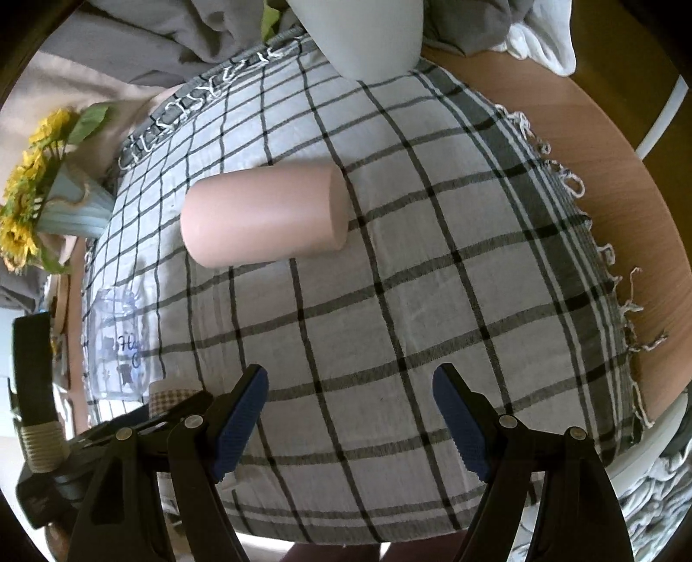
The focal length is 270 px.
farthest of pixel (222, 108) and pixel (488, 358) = pixel (222, 108)
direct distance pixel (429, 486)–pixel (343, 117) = 32.1 cm
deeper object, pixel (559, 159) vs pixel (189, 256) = pixel (189, 256)
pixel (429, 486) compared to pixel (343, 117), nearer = pixel (429, 486)
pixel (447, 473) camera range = 14.0 cm
